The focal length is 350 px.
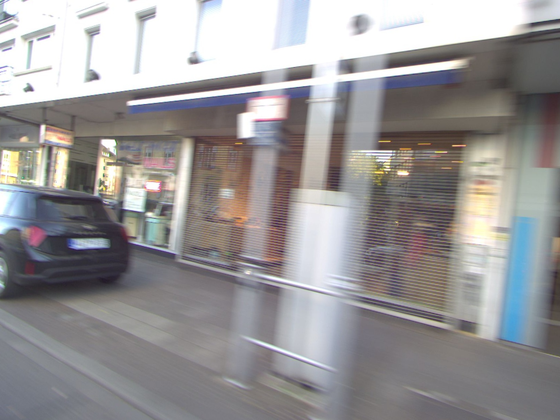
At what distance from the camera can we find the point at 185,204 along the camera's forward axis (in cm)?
814

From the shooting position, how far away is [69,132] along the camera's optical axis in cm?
951

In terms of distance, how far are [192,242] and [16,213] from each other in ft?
13.9

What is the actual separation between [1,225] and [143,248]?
182 inches

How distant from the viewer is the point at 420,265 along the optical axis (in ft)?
19.7

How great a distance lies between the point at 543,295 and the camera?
4.70 metres

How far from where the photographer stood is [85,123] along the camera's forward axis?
10.4 meters

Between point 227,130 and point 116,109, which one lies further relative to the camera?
point 116,109

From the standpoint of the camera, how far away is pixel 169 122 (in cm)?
771

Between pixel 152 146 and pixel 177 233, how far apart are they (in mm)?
2430

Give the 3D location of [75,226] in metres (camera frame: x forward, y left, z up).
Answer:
(4.69, 2.80, -0.22)

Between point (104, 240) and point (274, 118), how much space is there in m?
3.47

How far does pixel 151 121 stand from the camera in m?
9.07

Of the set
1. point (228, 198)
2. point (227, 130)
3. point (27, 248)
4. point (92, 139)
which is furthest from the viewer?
point (92, 139)

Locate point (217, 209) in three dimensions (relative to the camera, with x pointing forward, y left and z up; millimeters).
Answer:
(7660, 1389, 0)

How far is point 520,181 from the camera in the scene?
492cm

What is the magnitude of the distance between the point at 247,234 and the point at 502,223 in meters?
4.46

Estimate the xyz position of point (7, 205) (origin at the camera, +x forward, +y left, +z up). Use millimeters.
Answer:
(4651, 3718, 59)

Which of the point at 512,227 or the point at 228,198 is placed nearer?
the point at 512,227

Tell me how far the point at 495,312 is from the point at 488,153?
2242 millimetres

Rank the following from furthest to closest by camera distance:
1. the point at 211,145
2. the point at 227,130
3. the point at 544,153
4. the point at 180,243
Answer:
the point at 211,145 → the point at 180,243 → the point at 227,130 → the point at 544,153

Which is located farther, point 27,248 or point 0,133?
point 0,133

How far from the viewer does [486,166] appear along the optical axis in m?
5.18
